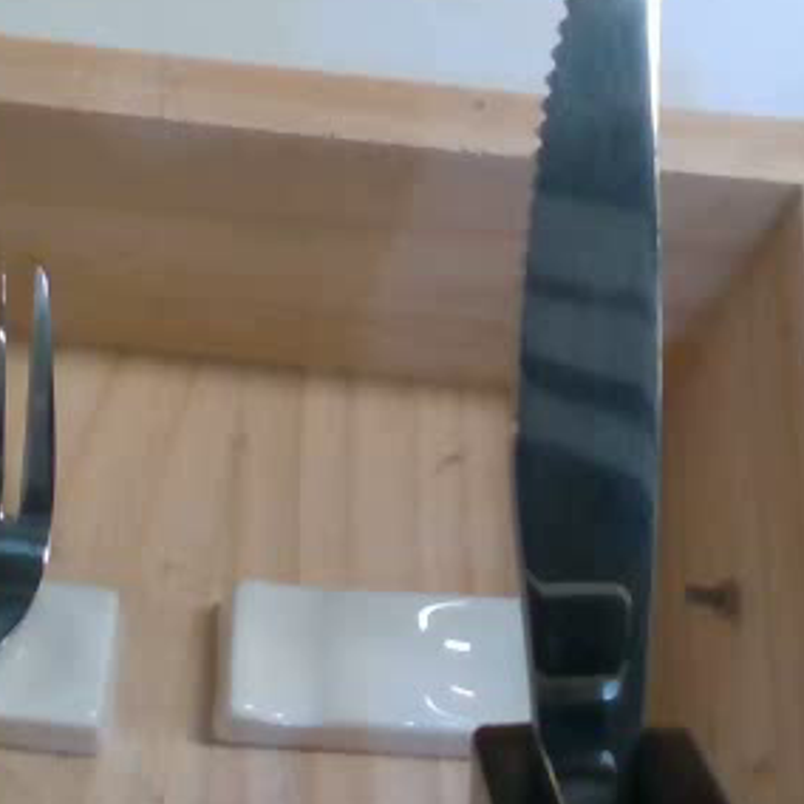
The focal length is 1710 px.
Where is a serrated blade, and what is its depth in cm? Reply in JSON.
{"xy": [593, 377], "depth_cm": 17.4}
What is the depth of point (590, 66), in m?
0.17
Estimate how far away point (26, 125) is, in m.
0.34
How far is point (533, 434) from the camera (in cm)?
17.8
